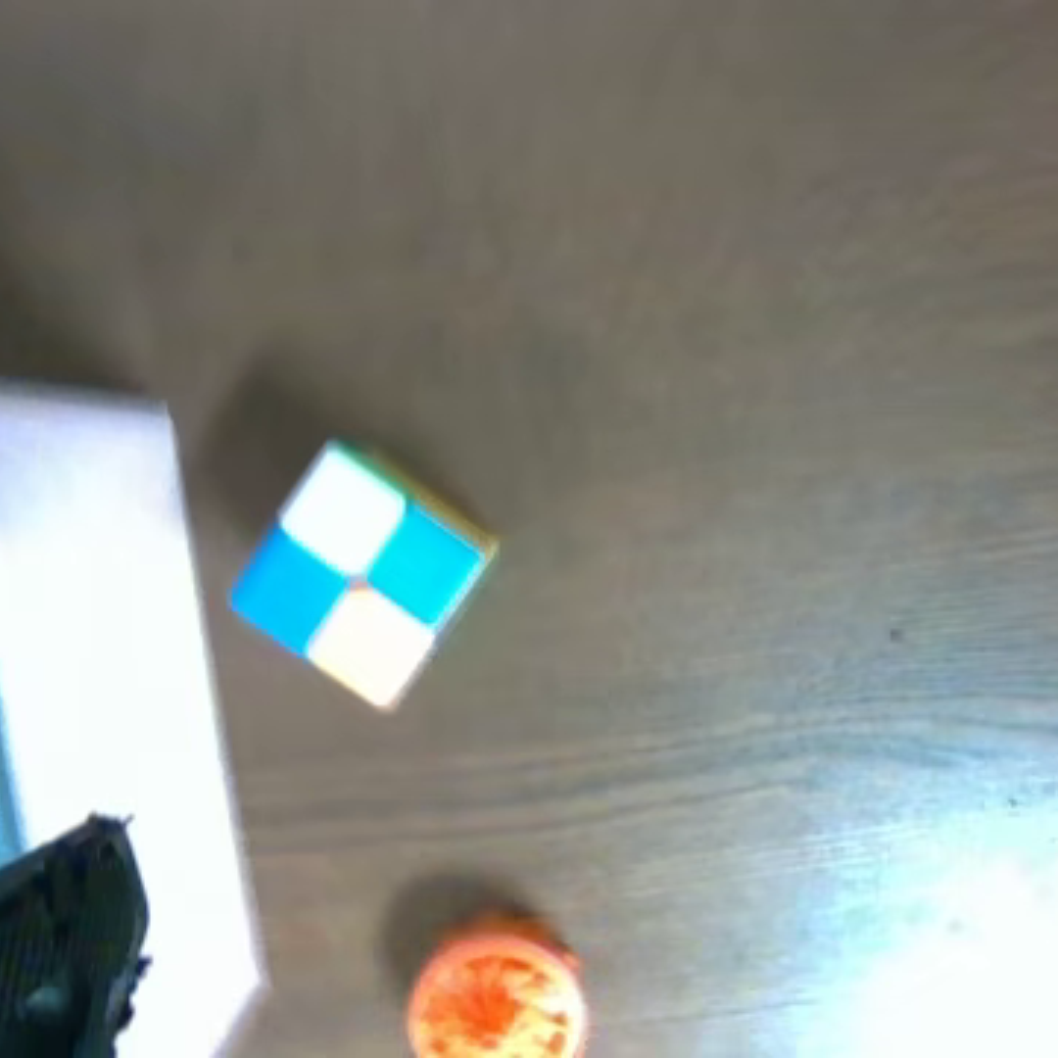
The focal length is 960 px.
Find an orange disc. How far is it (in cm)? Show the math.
Pixel: (495, 1009)
Edges: (415, 990), (580, 990)
Span in pixels = 580 − 415 = 165 px
Actual span ≈ 5.0 cm
Depth = focal length × actual span ÷ span in pixels = 960 × 5.0 ÷ 165 = 29.1 cm
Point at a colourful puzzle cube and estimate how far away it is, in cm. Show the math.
Pixel: (362, 571)
Edges: (306, 657), (415, 490)
Span in pixels = √((415 − 306)² + (657 − 490)²) = 199 px
Actual span ≈ 5.3 cm
Depth = focal length × actual span ÷ span in pixels = 960 × 5.3 ÷ 199 = 25.6 cm
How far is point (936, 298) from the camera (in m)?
0.302
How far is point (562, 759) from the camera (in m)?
0.308
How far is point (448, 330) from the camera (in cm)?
29.8
